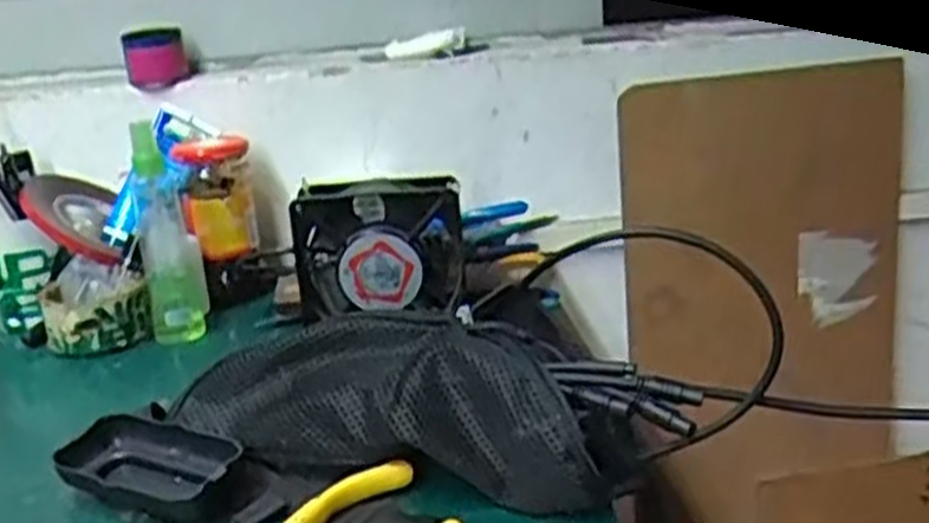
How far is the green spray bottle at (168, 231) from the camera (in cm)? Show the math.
Edge pixels: (147, 119), (182, 343)
Physical span ≈ 18.0 cm
Apparent span = √((182 − 147)² + (343 − 119)²) = 227 px
Focal length ≈ 930 px
Depth = focal length × physical span ÷ apparent span = 930 × 18.0 ÷ 227 = 73.7 cm
